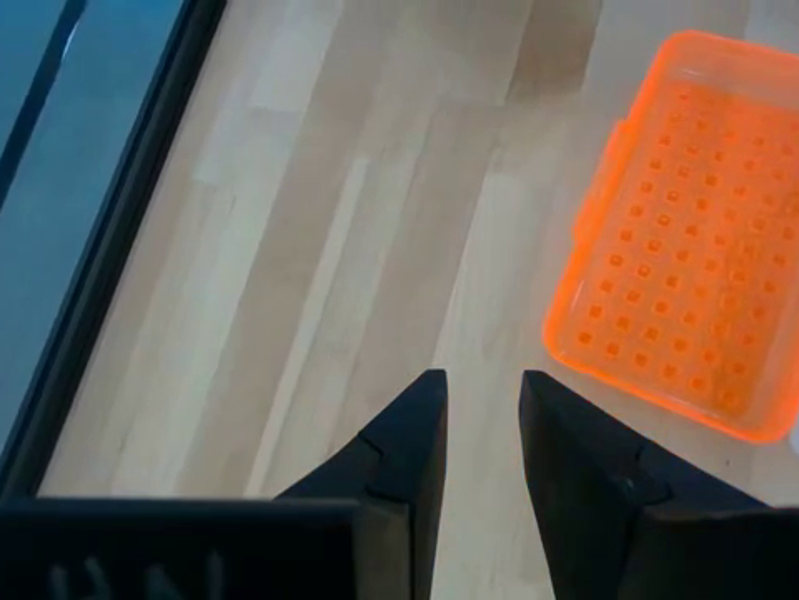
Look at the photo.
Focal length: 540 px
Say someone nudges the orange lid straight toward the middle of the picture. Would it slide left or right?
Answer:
left
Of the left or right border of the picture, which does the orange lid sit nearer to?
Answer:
right
